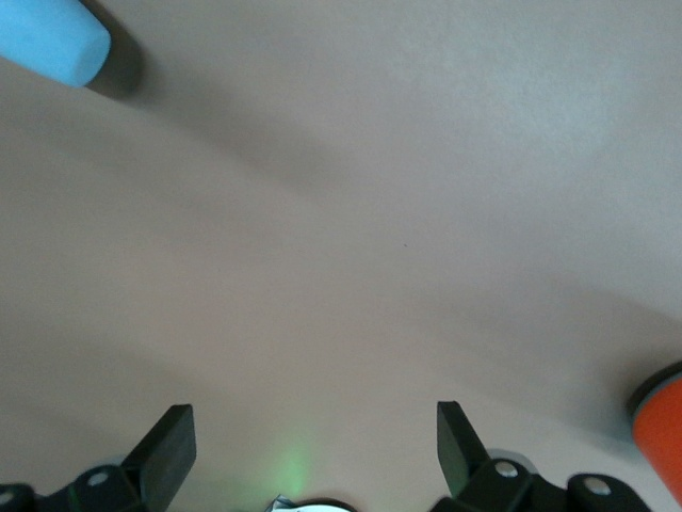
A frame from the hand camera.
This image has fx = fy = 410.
Give the depth of the spot at pixel column 631, row 189 relative to the camera. No need to be exact. approx. 15 inches
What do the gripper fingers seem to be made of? black plastic or metal
Tell me which of the cup near column 48, row 36 and the spot at pixel column 328, row 474 is more distant from the lens. the spot at pixel column 328, row 474
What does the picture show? An overhead view of a plain pale surface with a light blue object in the top left corner, an orange object with a dark rim at the right edge, and black gripper fingers along the bottom.
Distance to the spot at pixel column 38, row 285 exceeds distance to the spot at pixel column 125, row 480 by how much? No need to be exact. approx. 14 inches
Okay, the spot at pixel column 466, row 186 versus the spot at pixel column 132, row 463: which one's closer to the camera? the spot at pixel column 132, row 463
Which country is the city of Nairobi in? Kenya
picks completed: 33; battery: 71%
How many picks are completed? 33 picks
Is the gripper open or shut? open
